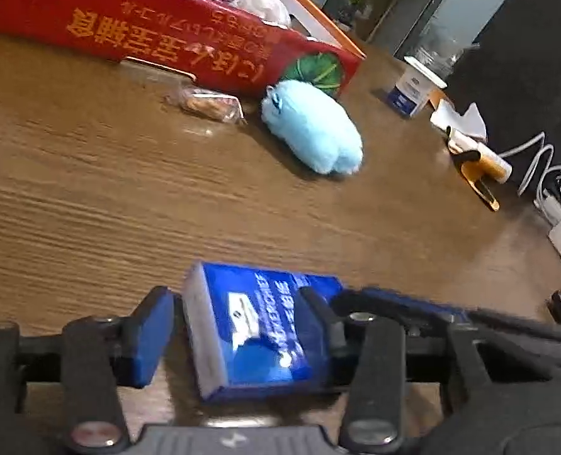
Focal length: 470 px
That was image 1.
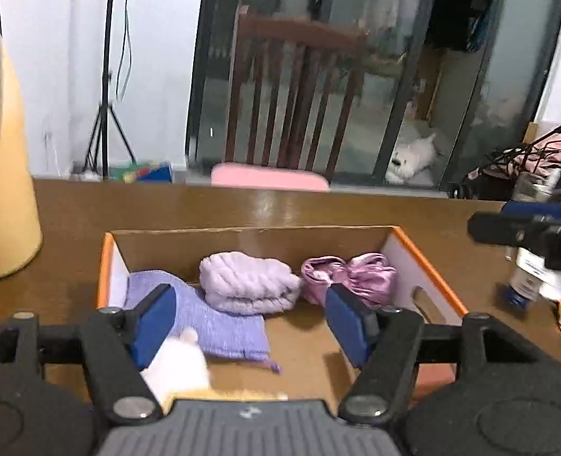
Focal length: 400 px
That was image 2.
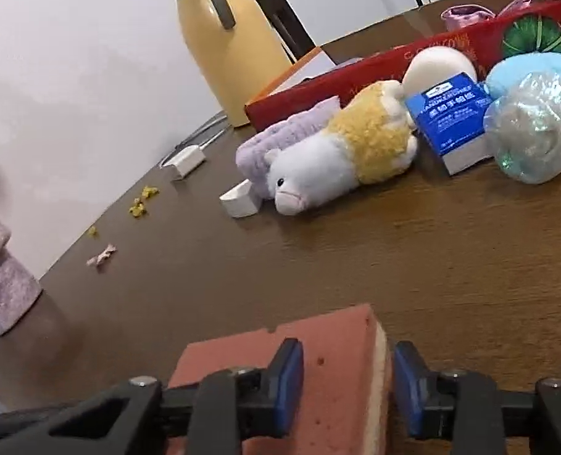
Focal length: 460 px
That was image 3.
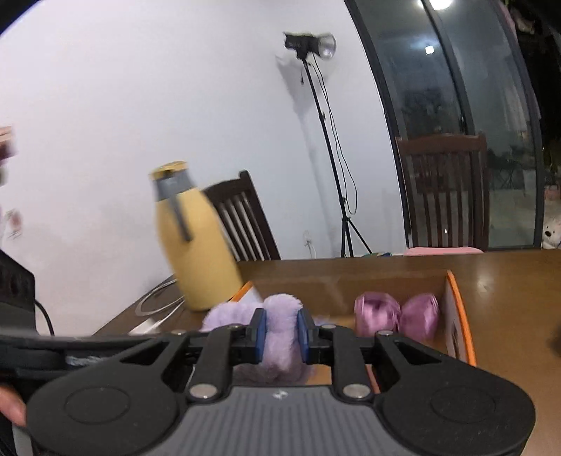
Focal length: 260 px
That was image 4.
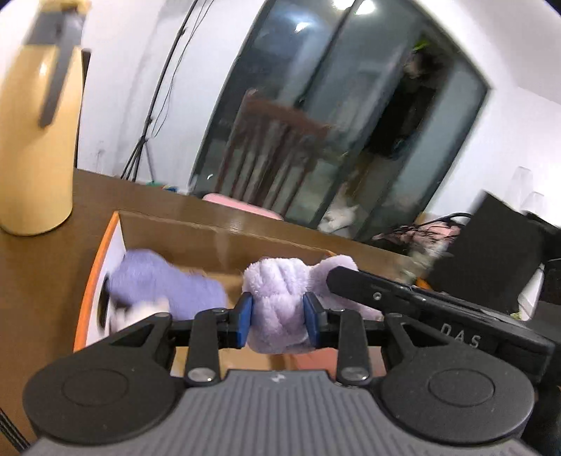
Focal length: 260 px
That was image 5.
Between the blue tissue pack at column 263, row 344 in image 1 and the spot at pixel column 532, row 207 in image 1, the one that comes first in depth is the blue tissue pack at column 263, row 344 in image 1.
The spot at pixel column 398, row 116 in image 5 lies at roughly 212 cm from the camera.
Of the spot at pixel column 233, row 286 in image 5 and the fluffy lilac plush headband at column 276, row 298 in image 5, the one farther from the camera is the spot at pixel column 233, row 286 in image 5.
